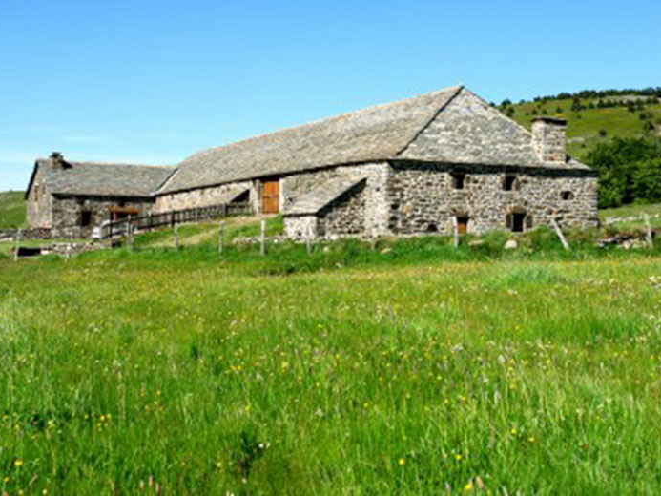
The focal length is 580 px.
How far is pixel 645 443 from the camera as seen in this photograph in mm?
2961

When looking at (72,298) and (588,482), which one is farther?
(72,298)

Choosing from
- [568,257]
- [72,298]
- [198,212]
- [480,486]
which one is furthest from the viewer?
[198,212]

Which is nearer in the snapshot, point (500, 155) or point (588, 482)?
point (588, 482)

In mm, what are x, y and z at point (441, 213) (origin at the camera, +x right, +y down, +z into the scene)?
(5842, -1838, 30691)

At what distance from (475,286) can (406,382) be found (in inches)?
245

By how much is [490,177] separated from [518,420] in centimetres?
2975

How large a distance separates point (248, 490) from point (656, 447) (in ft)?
6.67

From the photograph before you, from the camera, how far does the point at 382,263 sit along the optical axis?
18.6 meters

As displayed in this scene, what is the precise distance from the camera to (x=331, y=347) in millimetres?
5262

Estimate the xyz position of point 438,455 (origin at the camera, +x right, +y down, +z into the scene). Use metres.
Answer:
(0.54, 1.04, 2.91)

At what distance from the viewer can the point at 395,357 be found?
492cm

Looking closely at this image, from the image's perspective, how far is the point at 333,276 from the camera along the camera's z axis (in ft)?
47.2

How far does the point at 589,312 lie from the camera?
21.2ft

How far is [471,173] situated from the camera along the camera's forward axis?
31.2 meters

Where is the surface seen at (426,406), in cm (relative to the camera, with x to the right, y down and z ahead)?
(56, 93, 341)

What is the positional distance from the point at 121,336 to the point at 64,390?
6.93 feet

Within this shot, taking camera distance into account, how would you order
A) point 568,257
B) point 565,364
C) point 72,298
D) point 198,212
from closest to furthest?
point 565,364
point 72,298
point 568,257
point 198,212

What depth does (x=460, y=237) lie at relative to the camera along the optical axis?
21948 mm

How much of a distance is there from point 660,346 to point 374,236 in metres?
24.9

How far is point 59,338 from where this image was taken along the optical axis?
6.09 meters

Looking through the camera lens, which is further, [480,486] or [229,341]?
[229,341]

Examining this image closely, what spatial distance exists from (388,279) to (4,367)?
27.4 feet
